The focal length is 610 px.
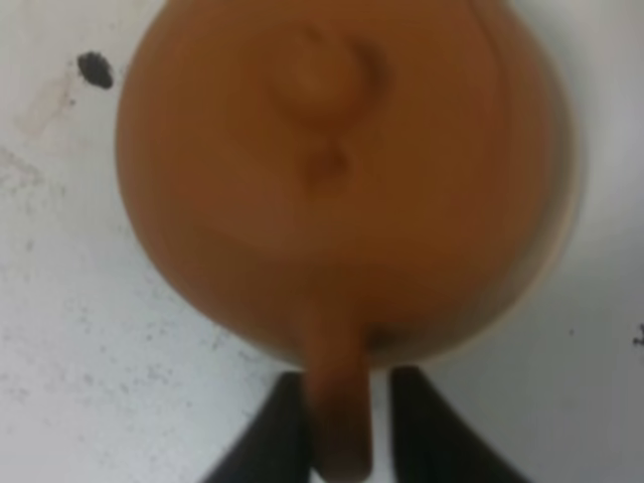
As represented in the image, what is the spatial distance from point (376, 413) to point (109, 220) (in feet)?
0.302

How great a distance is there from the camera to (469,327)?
0.508 feet

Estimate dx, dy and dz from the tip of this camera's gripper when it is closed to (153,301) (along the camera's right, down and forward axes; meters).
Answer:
(-0.050, -0.013, 0.052)

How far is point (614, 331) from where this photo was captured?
154mm

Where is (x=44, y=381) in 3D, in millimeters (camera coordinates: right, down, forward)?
(-79, 39, 175)

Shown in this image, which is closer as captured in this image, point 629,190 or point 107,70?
point 629,190

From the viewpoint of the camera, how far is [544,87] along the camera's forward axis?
158 millimetres

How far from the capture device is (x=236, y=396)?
0.166 m

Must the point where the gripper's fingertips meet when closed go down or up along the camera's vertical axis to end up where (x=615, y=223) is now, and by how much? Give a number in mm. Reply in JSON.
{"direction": "up", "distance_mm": 35}

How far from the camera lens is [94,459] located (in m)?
0.170

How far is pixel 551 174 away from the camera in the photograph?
6.02 inches

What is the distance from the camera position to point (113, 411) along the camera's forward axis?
0.171 m

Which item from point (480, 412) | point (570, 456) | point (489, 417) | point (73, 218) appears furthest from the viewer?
point (73, 218)

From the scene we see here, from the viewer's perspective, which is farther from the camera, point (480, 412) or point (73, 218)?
point (73, 218)

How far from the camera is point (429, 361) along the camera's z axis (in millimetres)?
159

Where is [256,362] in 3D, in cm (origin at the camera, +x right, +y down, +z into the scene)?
(-1.8, 3.3, 16.6)

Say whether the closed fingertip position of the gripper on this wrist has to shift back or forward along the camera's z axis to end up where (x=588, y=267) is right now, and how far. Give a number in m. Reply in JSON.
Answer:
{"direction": "forward", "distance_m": 0.036}

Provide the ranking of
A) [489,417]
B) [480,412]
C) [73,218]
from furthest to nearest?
[73,218], [480,412], [489,417]

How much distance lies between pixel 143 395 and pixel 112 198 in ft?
0.184

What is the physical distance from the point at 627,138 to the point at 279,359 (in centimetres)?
10.6

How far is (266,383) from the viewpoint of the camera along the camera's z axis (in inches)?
6.52

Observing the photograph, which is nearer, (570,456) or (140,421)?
(570,456)

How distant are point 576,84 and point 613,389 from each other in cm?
7.8

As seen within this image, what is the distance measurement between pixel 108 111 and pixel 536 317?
13.2 cm

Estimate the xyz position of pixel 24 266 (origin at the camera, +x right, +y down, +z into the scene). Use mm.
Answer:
(-87, 7, 179)

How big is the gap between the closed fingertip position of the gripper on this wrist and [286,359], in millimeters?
42

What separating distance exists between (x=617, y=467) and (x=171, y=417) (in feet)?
0.213
